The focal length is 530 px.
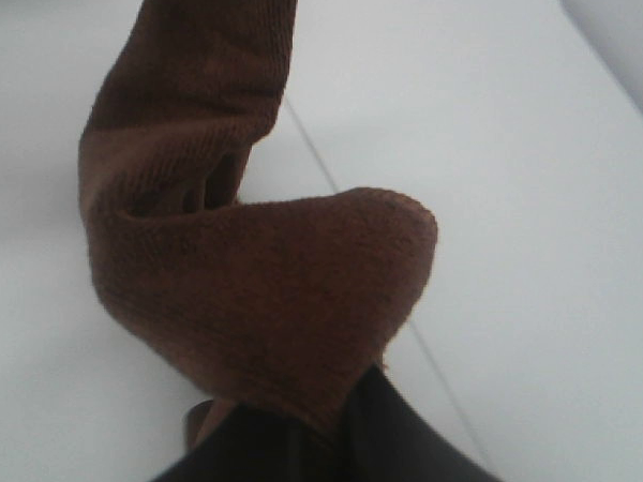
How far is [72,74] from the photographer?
0.30m

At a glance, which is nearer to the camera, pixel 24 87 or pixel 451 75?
pixel 24 87

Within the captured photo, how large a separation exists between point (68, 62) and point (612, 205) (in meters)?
0.48

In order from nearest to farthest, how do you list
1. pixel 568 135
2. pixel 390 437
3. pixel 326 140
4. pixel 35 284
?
1. pixel 390 437
2. pixel 35 284
3. pixel 326 140
4. pixel 568 135

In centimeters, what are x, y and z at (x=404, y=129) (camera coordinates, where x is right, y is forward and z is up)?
(6.5, 42.0, 8.8)

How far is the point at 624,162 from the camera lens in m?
0.55

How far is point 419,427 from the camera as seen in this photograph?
0.08 metres

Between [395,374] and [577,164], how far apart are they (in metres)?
0.30

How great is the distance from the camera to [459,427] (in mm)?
364

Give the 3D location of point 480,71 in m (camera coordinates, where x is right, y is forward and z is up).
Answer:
(0.144, 0.486, 0.154)

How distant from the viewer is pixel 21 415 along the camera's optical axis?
9.67 inches

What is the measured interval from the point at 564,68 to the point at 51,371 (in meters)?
0.54

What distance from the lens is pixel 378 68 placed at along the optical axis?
426 mm

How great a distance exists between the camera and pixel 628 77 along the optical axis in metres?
0.55

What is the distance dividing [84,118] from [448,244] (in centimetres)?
26.1

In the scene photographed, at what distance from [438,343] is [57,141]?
0.27m

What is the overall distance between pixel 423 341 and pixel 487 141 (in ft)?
0.64

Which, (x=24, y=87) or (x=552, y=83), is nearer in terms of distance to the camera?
(x=24, y=87)

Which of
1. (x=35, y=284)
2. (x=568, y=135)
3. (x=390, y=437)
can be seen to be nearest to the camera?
(x=390, y=437)

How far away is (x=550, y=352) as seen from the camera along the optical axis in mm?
423

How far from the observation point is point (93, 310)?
273 mm

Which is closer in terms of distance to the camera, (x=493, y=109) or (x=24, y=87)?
(x=24, y=87)

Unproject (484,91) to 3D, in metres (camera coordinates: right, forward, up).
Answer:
(0.147, 0.482, 0.135)
